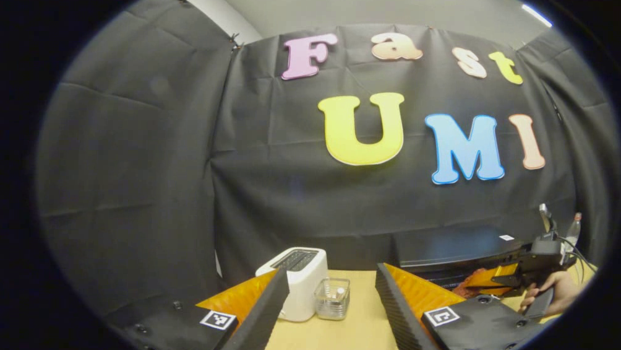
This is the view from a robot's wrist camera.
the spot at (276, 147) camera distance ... 82.5 centimetres.
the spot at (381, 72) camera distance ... 76.1 centimetres.
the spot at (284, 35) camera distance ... 98.6 centimetres.
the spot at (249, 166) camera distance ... 82.8 centimetres.
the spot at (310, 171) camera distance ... 77.6 centimetres.
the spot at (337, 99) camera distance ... 78.4 centimetres.
